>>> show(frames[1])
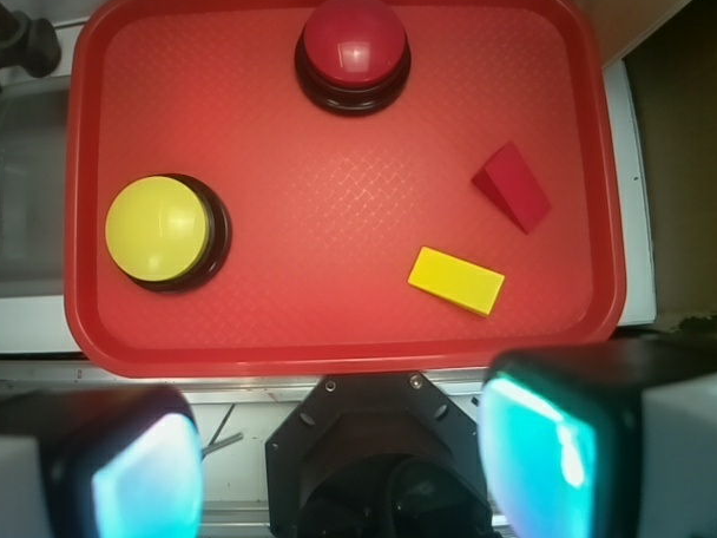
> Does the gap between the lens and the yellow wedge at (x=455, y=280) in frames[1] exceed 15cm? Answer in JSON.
{"result": true}
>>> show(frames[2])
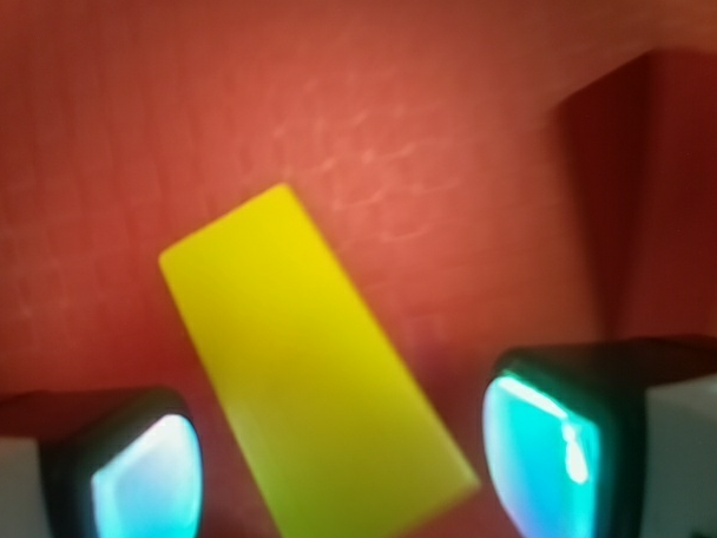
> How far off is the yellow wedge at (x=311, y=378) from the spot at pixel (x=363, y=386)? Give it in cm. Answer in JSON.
{"result_cm": 0.9}
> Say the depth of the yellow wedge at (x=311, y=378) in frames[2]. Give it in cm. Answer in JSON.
{"result_cm": 6.3}
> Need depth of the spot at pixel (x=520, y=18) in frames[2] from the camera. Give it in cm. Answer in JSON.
{"result_cm": 8.9}
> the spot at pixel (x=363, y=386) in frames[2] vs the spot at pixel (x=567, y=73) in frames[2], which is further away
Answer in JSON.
{"result": "spot at pixel (x=567, y=73) in frames[2]"}
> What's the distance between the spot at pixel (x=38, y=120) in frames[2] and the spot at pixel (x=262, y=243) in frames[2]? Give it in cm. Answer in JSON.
{"result_cm": 5.6}
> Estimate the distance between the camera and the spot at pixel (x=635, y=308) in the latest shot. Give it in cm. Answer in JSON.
{"result_cm": 8.3}
